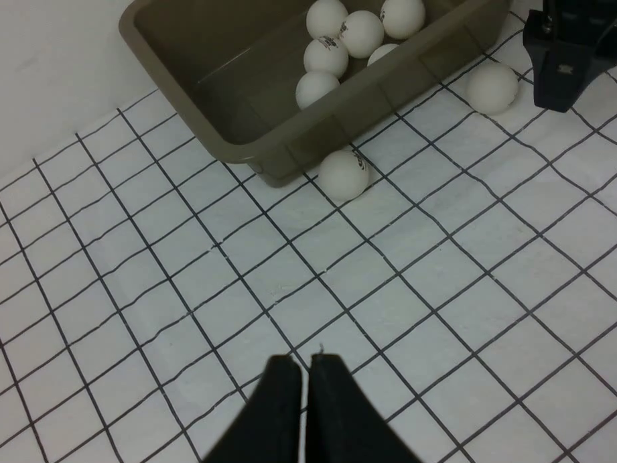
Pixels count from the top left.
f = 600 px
**Question:** open gripper how much for the logo ball @ (343, 175)?
**Answer:** Around 0.041m

